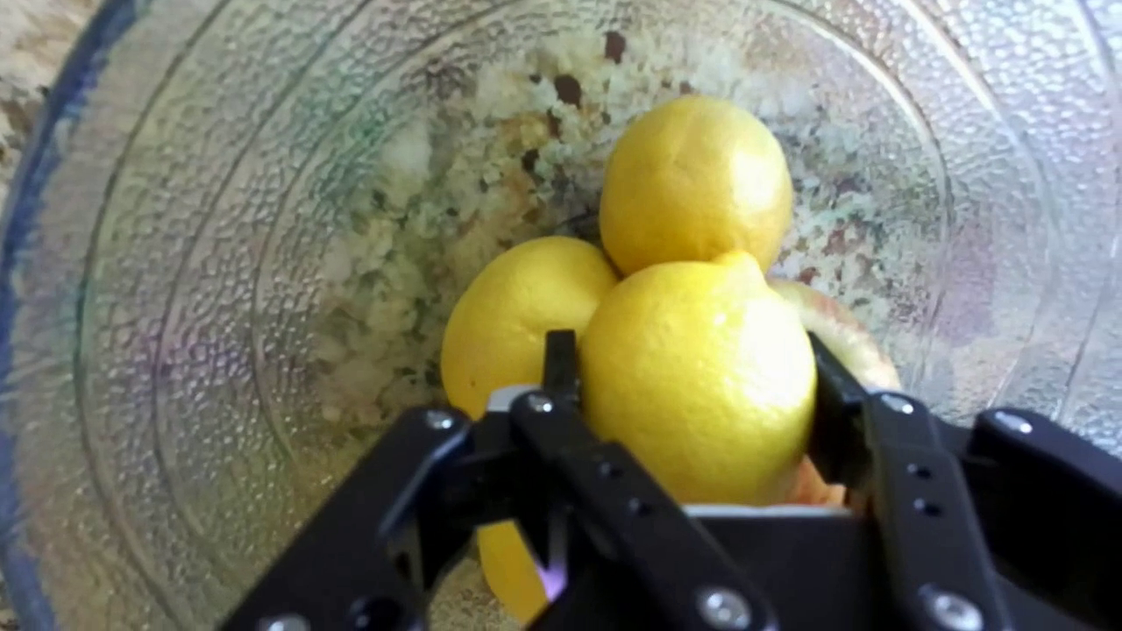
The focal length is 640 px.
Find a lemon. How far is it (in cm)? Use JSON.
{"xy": [696, 189], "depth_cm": 16.8}
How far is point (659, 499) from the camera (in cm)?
9.0
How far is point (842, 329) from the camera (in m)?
0.196
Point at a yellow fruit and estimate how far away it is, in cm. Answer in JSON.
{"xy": [507, 570], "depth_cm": 19.0}
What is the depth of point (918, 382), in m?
0.287
